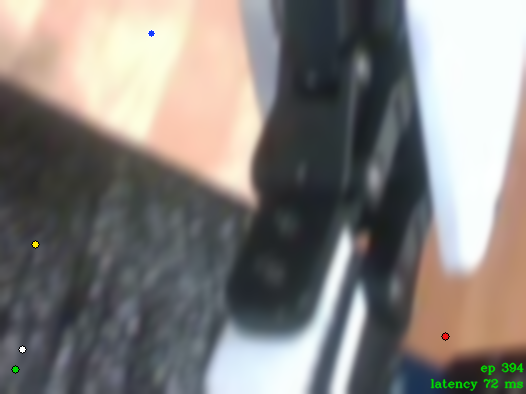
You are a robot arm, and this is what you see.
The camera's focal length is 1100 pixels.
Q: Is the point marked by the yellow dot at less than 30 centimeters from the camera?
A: no
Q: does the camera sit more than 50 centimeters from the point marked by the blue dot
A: yes
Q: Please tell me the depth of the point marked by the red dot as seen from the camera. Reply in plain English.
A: The estimated depth of the point marked by the red dot from the camera is 200 centimeters.
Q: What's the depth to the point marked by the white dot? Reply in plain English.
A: In camera coordinates, the point marked by the white dot has a depth of 51 centimeters.
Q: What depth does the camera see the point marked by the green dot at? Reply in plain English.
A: The scene depth at the point marked by the green dot is 50 centimeters.
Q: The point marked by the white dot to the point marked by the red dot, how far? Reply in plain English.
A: The distance of the point marked by the white dot from the point marked by the red dot is about 157 centimeters.
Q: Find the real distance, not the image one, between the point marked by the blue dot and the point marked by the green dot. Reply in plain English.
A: The point marked by the blue dot and the point marked by the green dot sit about 27 centimeters from each other.
